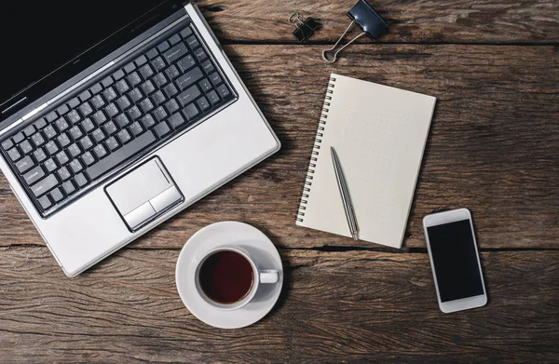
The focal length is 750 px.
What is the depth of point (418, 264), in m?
1.042
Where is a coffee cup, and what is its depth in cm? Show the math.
Pixel: (230, 277)
Edges: (195, 279), (279, 276)
Apparent size = √((279 − 195)² + (279 − 276)²) = 84 px
True size ≈ 11.2 cm
Distance from the camera = focal length × true size ÷ apparent size = 750 × 11.2 ÷ 84 = 100.0 cm
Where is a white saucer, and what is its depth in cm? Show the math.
Pixel: (228, 239)
Edges: (224, 222), (233, 328)
Apparent size = √((233 − 224)² + (328 − 222)²) = 106 px
True size ≈ 14.5 cm
Distance from the camera = focal length × true size ÷ apparent size = 750 × 14.5 ÷ 106 = 102.6 cm
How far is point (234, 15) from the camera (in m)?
1.044
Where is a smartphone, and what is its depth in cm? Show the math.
Pixel: (455, 260)
Edges: (444, 211), (465, 309)
Apparent size = √((465 − 444)² + (309 − 211)²) = 100 px
True size ≈ 13.7 cm
Distance from the camera = focal length × true size ÷ apparent size = 750 × 13.7 ÷ 100 = 102.8 cm
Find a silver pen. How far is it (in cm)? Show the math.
Pixel: (345, 195)
Edges: (332, 147), (357, 239)
Apparent size = √((357 − 332)² + (239 − 147)²) = 95 px
True size ≈ 13.0 cm
Distance from the camera = focal length × true size ÷ apparent size = 750 × 13.0 ÷ 95 = 102.6 cm
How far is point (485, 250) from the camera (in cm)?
104.2
